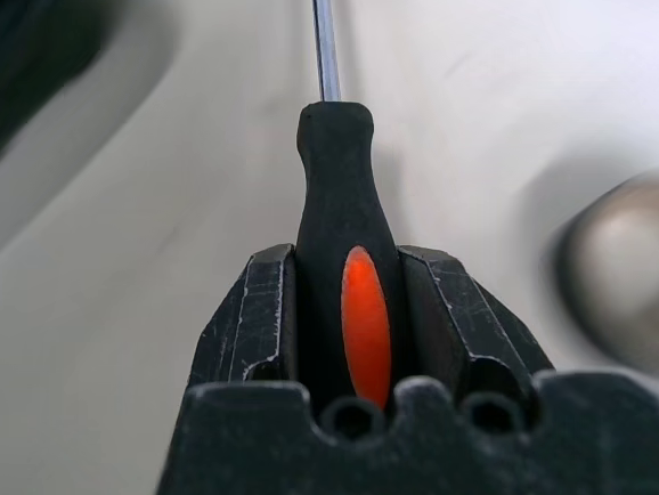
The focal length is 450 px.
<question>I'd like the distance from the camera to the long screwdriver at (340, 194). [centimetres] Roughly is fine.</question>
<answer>10 cm</answer>
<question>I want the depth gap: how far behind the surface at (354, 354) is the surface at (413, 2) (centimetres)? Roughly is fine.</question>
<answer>7 cm</answer>
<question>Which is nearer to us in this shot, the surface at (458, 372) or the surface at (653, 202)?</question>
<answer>the surface at (458, 372)</answer>
